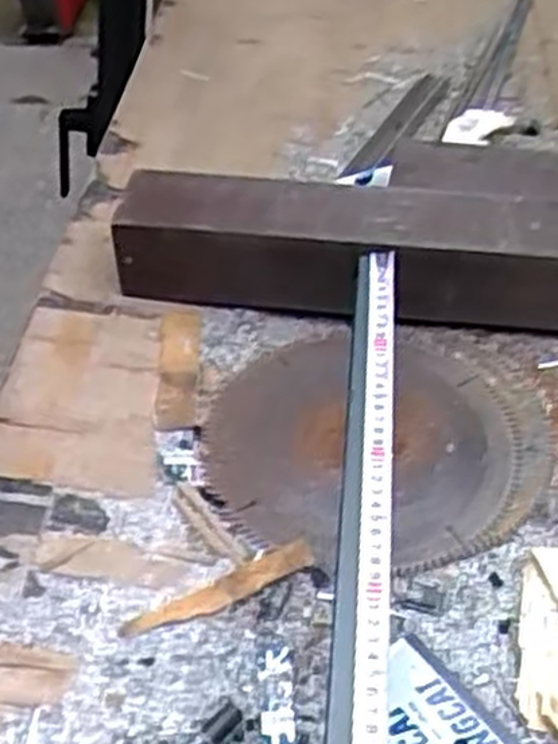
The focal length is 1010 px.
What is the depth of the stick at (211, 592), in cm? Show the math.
Opposite edges: (124, 635), (307, 544)
Physical size ≈ 13.9 cm
Size in pixels = √((307 - 124)² + (635 - 544)²) = 204 px
Depth = focal length · physical size / size in pixels = 1010 · 13.9 / 204 = 68.8 cm
